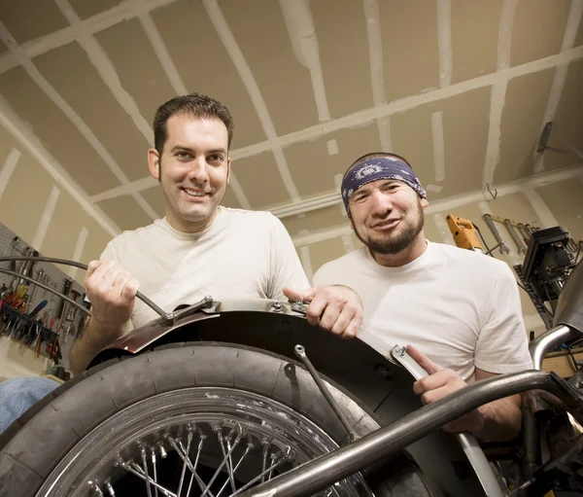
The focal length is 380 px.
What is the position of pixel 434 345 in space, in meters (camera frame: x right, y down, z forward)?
(0.33, 0.22, 0.86)

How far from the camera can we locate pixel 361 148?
8.31ft

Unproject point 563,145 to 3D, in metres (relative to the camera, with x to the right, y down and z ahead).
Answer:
(1.96, -0.74, 2.71)

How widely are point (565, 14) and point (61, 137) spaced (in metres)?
2.90

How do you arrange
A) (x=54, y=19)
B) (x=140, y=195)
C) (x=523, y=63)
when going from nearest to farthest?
(x=54, y=19) → (x=523, y=63) → (x=140, y=195)

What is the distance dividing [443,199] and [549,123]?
846mm

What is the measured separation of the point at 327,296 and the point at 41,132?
239 centimetres

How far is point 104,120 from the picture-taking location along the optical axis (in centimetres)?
219

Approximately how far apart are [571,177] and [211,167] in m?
3.08

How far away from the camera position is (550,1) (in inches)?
75.8

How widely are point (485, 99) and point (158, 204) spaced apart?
229cm

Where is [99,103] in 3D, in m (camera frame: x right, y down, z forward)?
(-1.07, -0.81, 2.11)

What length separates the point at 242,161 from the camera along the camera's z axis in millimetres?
2506

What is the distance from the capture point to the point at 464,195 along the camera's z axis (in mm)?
3014

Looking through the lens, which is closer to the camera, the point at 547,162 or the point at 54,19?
the point at 54,19

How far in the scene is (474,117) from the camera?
246 cm

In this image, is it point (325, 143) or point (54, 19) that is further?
point (325, 143)

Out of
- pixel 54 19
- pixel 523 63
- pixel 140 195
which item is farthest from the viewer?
pixel 140 195

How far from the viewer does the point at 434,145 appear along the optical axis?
2586 mm

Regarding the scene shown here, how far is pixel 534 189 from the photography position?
2947 millimetres

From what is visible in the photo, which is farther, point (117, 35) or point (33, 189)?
point (33, 189)

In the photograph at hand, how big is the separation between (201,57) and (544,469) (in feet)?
6.90

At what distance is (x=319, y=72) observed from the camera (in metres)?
2.08
